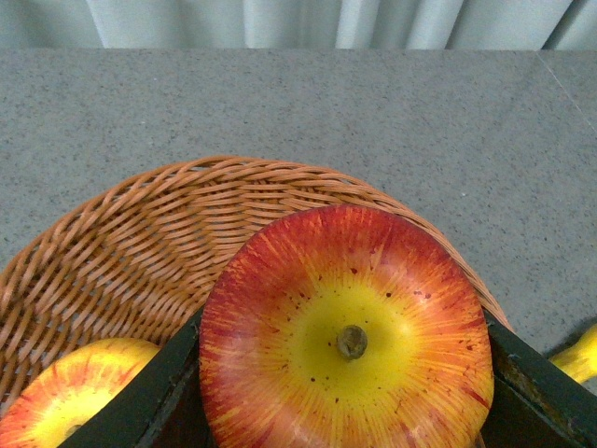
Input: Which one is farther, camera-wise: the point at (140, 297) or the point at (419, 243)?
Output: The point at (140, 297).
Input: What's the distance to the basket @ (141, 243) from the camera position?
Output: 20.2 cm.
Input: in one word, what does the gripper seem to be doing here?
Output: grasping
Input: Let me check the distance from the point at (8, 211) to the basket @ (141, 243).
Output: 12.6 cm.
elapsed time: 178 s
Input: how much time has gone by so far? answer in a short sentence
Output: 178 seconds have gone by.
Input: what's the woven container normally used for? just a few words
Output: holding or carrying things
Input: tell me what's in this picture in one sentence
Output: a dark gripper is at a red and yellow apple over a brown wicker basket on a grey speckled surface, with another piece of fruit at the lower left and something yellow off to the right.
